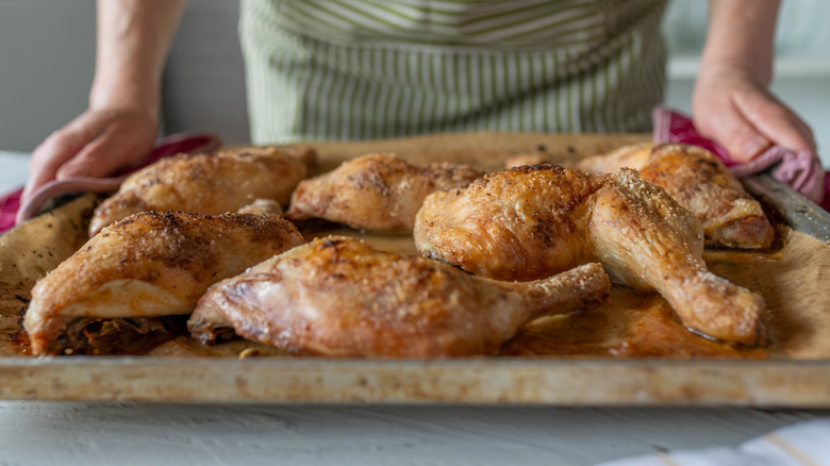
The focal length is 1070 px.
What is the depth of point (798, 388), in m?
0.527
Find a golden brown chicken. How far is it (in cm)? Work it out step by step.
Pixel: (383, 303)
Endpoints: (195, 310), (607, 294)
Size in the image = √((607 - 195)² + (310 - 294)²) = 412 px
Physical size ≈ 22.0 cm
Depth = focal length × physical size / size in the image = 1070 × 22.0 / 412 = 57.1 cm
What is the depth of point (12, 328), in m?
0.614
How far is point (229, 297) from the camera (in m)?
0.587
